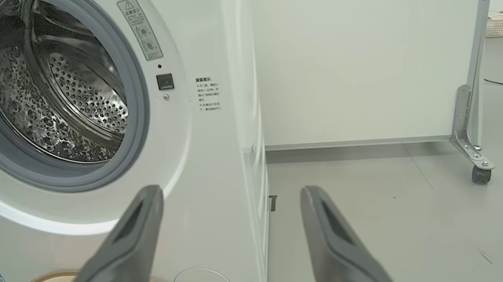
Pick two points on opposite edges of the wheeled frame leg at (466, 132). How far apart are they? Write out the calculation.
True span ≈ 25.7 cm
Edge pixels: (456, 98), (481, 183)
Apparent span = √((481 − 456)² + (183 − 98)²) = 89 px
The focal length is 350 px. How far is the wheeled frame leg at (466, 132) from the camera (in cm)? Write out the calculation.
Depth = focal length × true span ÷ apparent span = 350 × 25.7 ÷ 89 = 101.1 cm
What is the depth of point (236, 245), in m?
0.617
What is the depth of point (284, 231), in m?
0.946
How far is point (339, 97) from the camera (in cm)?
106.7
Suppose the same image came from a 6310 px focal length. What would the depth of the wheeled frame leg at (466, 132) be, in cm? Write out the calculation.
Depth = focal length × true span ÷ apparent span = 6310 × 25.7 ÷ 89 = 1822.1 cm
